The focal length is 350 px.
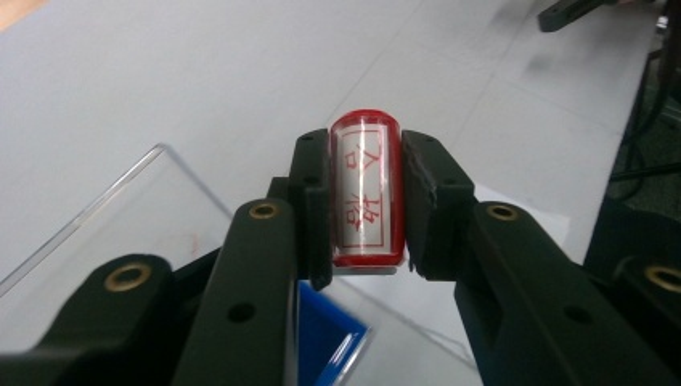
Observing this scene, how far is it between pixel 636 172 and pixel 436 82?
821 mm

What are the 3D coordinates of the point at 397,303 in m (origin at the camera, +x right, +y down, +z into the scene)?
(0.034, 0.065, 0.208)

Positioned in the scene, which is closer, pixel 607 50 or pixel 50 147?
pixel 50 147

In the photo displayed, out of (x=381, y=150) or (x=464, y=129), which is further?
(x=464, y=129)

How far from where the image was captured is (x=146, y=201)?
238mm

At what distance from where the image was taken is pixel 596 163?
0.257 metres

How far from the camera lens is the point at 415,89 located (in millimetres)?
285

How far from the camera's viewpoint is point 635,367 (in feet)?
0.149

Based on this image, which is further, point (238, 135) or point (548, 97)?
point (548, 97)

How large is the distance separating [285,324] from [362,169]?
61 millimetres

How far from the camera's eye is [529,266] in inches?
2.49

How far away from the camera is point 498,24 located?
0.321 m

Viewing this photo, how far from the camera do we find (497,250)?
6.8cm

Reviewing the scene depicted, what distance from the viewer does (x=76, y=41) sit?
0.998ft

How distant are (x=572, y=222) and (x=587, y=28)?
0.209 m

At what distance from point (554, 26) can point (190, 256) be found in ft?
1.053

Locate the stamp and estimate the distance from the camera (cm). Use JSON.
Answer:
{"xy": [367, 193], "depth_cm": 10.4}

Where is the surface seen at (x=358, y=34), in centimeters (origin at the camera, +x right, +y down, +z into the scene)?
(1.6, -14.2, 31.1)
